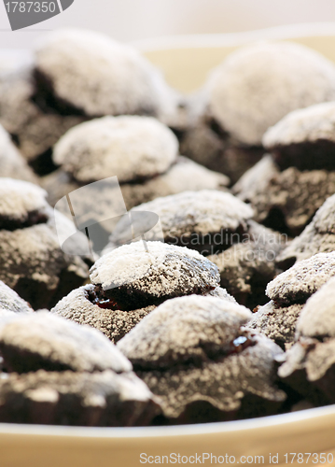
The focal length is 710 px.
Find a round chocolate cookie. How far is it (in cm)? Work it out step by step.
Position in the image: (107, 312)
Edge pixels: (51, 312), (234, 301)
Apparent size = √((234 − 51)² + (312 − 301)²) = 183 px
Physical size ≈ 6.7 cm
Distance from the camera = focal length × physical size ÷ apparent size = 710 × 6.7 ÷ 183 = 26.0 cm
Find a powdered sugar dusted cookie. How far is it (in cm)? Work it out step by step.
Position in the image: (202, 360)
Edge pixels: (131, 332), (284, 395)
Apparent size = √((284 − 131)² + (395 − 332)²) = 165 px
Physical size ≈ 5.0 cm
Distance from the camera = focal length × physical size ÷ apparent size = 710 × 5.0 ÷ 165 = 21.5 cm
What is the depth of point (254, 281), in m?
0.318
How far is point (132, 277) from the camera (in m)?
0.252
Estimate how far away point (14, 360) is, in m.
0.204
